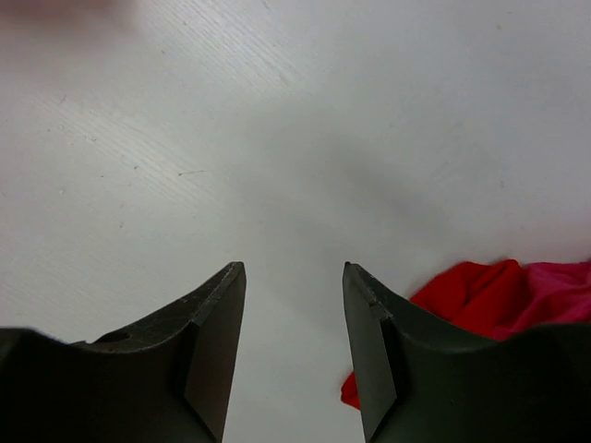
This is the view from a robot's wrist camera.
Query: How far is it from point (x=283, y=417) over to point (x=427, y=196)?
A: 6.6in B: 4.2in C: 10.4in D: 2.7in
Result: C
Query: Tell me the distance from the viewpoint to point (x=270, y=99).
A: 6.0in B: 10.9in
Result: B
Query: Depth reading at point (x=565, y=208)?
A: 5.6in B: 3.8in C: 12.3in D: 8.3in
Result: C
